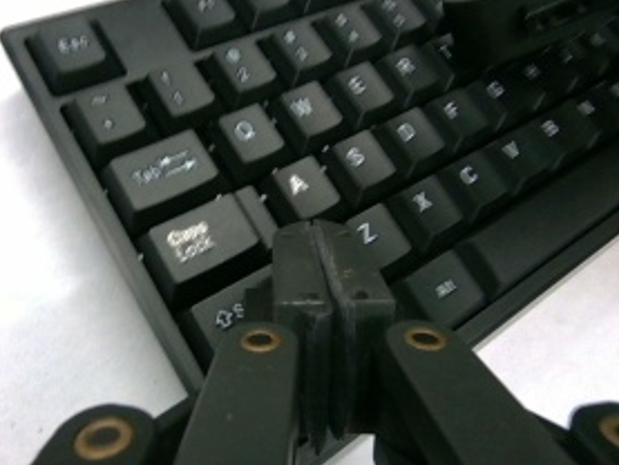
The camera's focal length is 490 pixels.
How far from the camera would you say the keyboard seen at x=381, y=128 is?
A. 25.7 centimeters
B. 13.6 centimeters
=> B.
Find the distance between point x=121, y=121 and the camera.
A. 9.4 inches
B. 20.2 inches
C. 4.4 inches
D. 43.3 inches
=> C.
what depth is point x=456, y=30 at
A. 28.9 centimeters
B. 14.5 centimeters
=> B.
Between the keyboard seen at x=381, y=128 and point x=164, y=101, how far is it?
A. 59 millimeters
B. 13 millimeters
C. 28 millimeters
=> A.
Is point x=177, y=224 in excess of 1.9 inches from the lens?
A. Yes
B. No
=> A.
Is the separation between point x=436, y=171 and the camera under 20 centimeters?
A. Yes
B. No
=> A.
